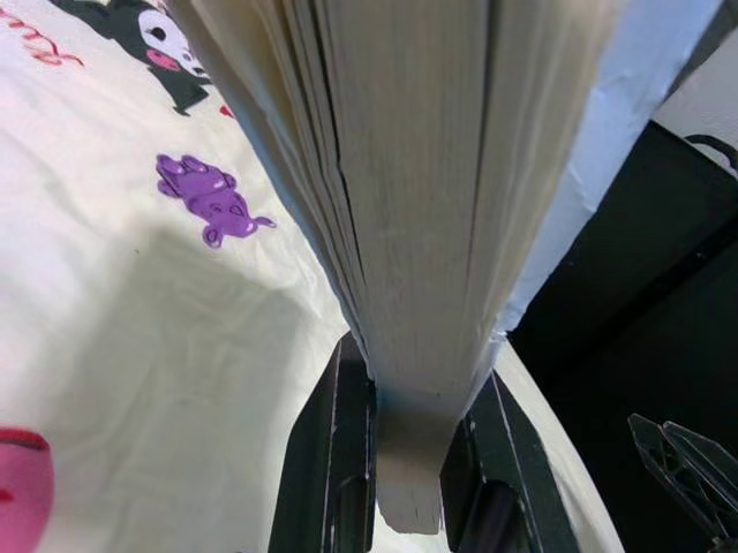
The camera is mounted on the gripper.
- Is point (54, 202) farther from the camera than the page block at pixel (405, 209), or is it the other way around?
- Point (54, 202)
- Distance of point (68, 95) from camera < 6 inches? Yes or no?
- No
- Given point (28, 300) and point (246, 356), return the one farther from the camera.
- Point (246, 356)
